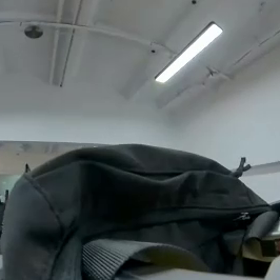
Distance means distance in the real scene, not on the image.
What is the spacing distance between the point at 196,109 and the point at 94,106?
95.21 inches

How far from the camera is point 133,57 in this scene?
10.200ft

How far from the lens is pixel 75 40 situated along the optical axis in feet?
7.473

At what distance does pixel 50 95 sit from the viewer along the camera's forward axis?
2933 millimetres

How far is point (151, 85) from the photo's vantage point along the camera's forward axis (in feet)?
13.081

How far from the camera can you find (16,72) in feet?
8.510

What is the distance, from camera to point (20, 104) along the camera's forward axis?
2505 mm

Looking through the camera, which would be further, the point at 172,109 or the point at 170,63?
the point at 172,109

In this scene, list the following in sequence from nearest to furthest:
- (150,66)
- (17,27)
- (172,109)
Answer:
1. (17,27)
2. (150,66)
3. (172,109)

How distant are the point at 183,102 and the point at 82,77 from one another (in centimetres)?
259.3

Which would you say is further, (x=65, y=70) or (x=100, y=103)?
(x=100, y=103)

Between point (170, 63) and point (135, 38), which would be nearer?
point (135, 38)

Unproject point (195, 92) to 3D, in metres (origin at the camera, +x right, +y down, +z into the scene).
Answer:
(1.320, -1.108, 4.068)

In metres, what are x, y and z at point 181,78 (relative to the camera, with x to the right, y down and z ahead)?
(0.968, -1.347, 3.825)

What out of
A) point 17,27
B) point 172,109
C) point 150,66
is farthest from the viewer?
point 172,109

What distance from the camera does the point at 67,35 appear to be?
2183mm

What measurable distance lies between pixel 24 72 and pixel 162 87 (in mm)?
3128

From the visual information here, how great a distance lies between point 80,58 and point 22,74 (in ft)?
4.387

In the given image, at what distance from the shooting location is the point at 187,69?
3.512 metres

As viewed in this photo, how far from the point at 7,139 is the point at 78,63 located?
1933 mm

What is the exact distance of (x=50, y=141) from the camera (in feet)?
8.612

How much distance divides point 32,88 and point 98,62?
1.446 m

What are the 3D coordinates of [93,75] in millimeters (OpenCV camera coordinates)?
(-893, -1413, 3328)
